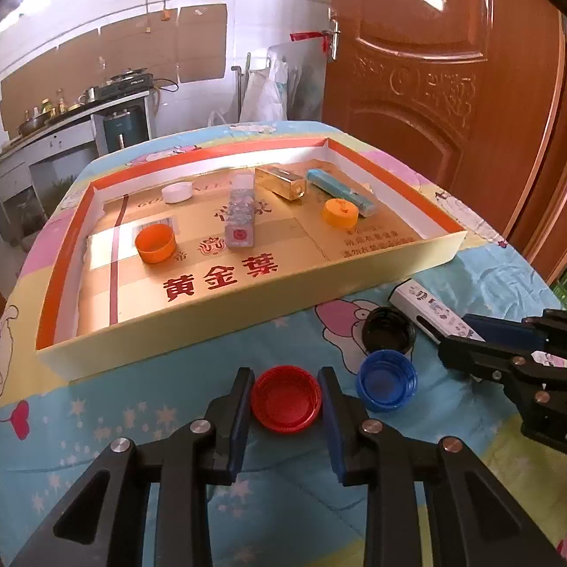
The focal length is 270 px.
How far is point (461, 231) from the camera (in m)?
0.17
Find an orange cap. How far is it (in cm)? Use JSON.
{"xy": [154, 243], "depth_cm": 17.3}
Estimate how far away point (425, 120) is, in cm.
49.7
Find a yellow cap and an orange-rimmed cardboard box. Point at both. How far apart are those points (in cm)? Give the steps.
Yellow cap: pixel (339, 213), depth ~ 20.4 cm
Orange-rimmed cardboard box: pixel (74, 320), depth ~ 13.6 cm
Difference across the image ~ 19.9 cm
Depth difference = 20.4 - 13.6 = 6.8 cm
Total distance = sqrt(difference across the image**2 + depth difference**2) = sqrt(19.9**2 + 6.8**2) = 21.0 cm
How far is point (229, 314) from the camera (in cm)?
13.0
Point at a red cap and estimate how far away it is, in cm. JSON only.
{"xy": [286, 396], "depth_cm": 11.8}
